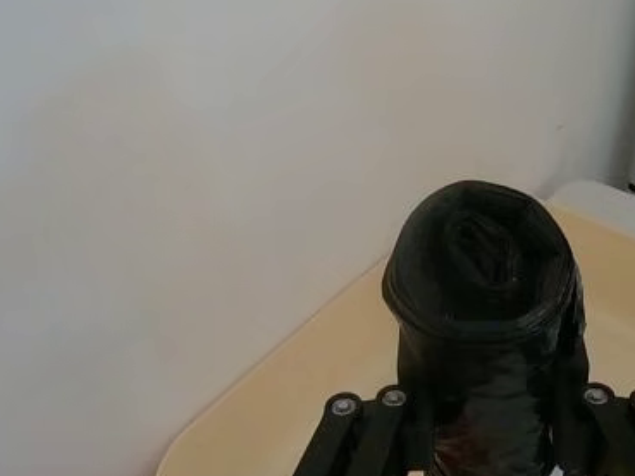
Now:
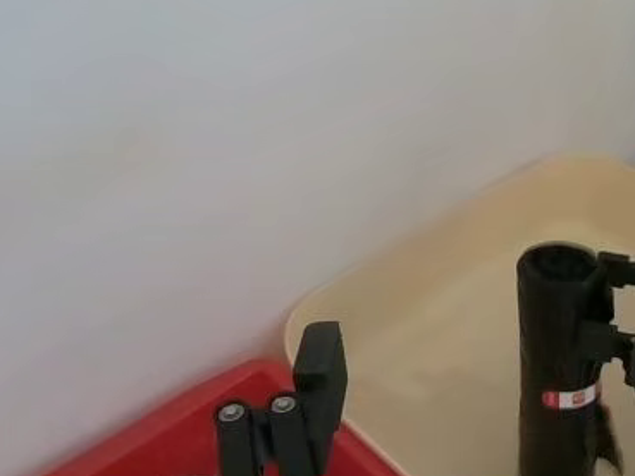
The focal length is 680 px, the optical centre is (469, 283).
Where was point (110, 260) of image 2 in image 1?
out of view
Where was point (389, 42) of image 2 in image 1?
[216, 125]
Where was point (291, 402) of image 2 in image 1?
on the gripper
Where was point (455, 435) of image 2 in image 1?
out of view
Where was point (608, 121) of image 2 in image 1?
[518, 144]
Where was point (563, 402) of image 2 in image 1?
out of view
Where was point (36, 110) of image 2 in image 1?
out of view
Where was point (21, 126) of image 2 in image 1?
out of view
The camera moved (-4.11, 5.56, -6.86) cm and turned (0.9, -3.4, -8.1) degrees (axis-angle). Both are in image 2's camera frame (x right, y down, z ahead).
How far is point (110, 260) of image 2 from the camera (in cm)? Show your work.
In image 1: out of view, so can't triangulate
Depth by eye ~ 31.9 cm
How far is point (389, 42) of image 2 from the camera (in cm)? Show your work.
In image 1: (216, 125)
Lens distortion: small
Without the rotation = (216, 125) rotated by (-0.9, 3.4, 8.1) degrees = (285, 109)
Disparity in x = 285 - 389 = -104 px
Pixels from centre = 285 - 469 = -184 px
Depth = (focal length * move right - pixels from centre * move ahead) / disparity = (680 * (-4.11) - (-184) * (-6.86)) / (-104) = (-2794.8 - 1262.24) / (-104) = -4057.04 / (-104) = 39.0 cm
